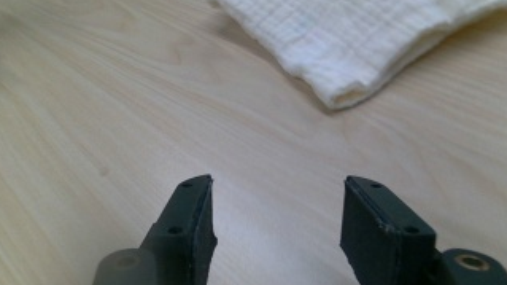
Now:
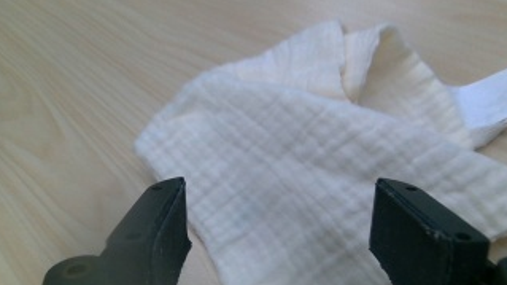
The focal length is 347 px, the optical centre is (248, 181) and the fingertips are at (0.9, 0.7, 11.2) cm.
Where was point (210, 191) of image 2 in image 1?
[274, 11]
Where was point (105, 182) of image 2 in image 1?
[179, 38]
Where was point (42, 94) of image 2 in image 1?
out of view
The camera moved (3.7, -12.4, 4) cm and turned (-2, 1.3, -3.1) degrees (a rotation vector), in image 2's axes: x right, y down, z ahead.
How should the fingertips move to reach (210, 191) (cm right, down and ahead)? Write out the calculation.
Same point in image 1: (274, 11)
Lens distortion: small
Corrected for the turn = (274, 11) rotated by (2, -1.3, 3.1) degrees = (276, -2)
Shift in y = -2 − 191 = -193 px
Pixels from centre = -2 − 181 = -183 px
Depth = (focal length × move down − pixels from centre × move ahead) ÷ shift = (347 × (-12.4) − (-183) × 4) ÷ (-193) = (-4302.8 − (-732)) ÷ (-193) = -3570.8 ÷ (-193) = 18.5 cm
Right of the camera = (x − centre x) × depth ÷ focal length = (210 − 248) × 18.5 ÷ 347 = -2.0 cm
Down from the camera = (y − centre y) × depth ÷ focal length = (191 − 181) × 18.5 ÷ 347 = 0.5 cm
From the fingertips = (right, down, depth) − fingertips = (-2.0, 0.5, 18.5) − (0.9, 0.7, 11.2) = (-2.9, -0.2, 7.3) cm
Is that point where the fingertips would close? no
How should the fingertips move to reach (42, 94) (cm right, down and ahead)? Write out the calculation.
Same point in image 1: out of view, so can't triangulate
Estimated depth ≈ 27.0 cm
Right of the camera ≈ -16.3 cm
Down from the camera ≈ -6.8 cm
From the fingertips = (right, down, depth) − fingertips = (-16.3, -6.8, 27.0) − (0.9, 0.7, 11.2) = (-17.2, -7.5, 15.8) cm
Is that point where the fingertips would close? no
